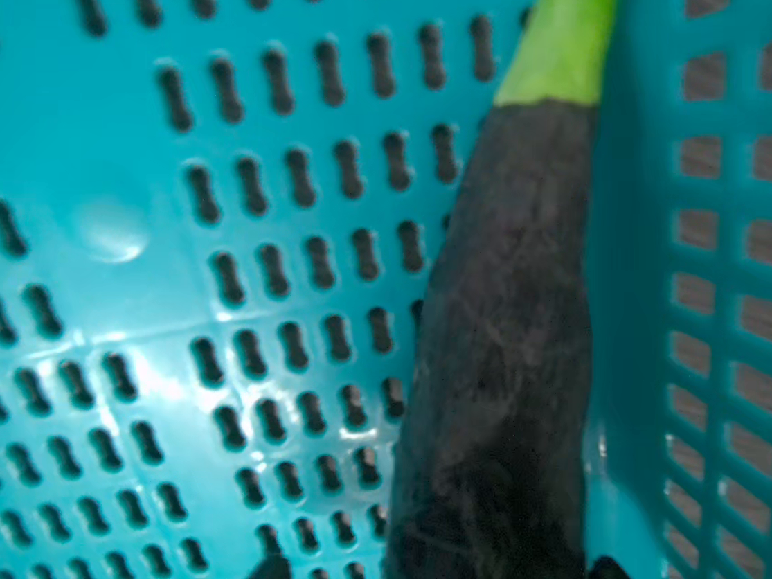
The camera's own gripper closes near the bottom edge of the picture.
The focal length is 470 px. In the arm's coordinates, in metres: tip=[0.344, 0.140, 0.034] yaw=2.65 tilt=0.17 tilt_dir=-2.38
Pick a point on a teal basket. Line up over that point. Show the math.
Teal basket: at (153, 102)
Spot straight below the gripper: (453, 505)
Error right in the picture ≈ -0.054 m
Error up in the picture ≈ 0.084 m
Picture right, in the arm's axes = (cos(yaw), sin(yaw)) = (cos(2.65), sin(2.65)) = (-0.882, 0.472)
Picture up, in the arm's axes = (-sin(yaw), cos(yaw)) = (-0.472, -0.882)
Move = error right · picture right + error up · picture up = -0.054 · (-0.882, 0.472) + 0.084 · (-0.472, -0.882) = (0.008, -0.100) m
Goal = tip + move = (0.344, 0.140) + (0.008, -0.100) = (0.352, 0.040) m
Distance to move = √(0.008² + (-0.100)²) = 0.100 m
Lined up before moving (within 0.02 m)? 0.100 ≥ 0.02, so no
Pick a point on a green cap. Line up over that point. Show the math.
Green cap: at (564, 44)
Spot straight below the gripper: (453, 505)
Error right in the picture ≈ 0.016 m
Error up in the picture ≈ 0.093 m
Picture right, in the arm's axes = (cos(yaw), sin(yaw)) = (cos(2.65), sin(2.65)) = (-0.882, 0.472)
Picture up, in the arm's axes = (-sin(yaw), cos(yaw)) = (-0.472, -0.882)
Move = error right · picture right + error up · picture up = 0.016 · (-0.882, 0.472) + 0.093 · (-0.472, -0.882) = (-0.058, -0.074) m
Goal = tip + move = (0.344, 0.140) + (-0.058, -0.074) = (0.286, 0.066) m
Distance to move = √((-0.058)² + (-0.074)²) = 0.094 m
Lined up before moving (within 0.02 m)? 0.094 ≥ 0.02, so no
